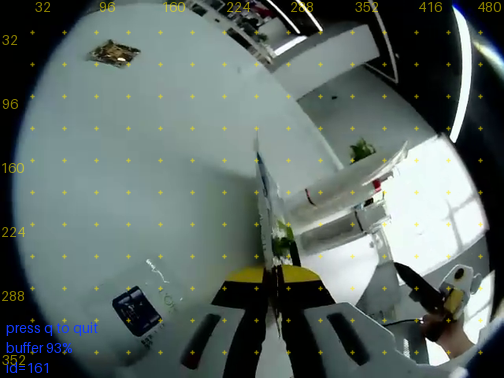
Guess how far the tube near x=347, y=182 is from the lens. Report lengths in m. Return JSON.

{"estimate_m": 0.187}

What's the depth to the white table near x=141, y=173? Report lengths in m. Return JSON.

{"estimate_m": 0.088}

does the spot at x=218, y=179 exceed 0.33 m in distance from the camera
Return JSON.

{"estimate": false}

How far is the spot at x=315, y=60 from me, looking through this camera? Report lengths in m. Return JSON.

{"estimate_m": 1.900}

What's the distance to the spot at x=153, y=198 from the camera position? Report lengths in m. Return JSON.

{"estimate_m": 0.089}

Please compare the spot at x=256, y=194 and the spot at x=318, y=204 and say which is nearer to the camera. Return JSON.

{"estimate": "spot at x=256, y=194"}

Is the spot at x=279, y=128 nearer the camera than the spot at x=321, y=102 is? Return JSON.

{"estimate": true}

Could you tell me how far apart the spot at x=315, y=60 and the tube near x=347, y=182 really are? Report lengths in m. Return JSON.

{"estimate_m": 2.761}

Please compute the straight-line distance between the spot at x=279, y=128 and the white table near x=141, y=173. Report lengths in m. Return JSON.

{"estimate_m": 0.332}

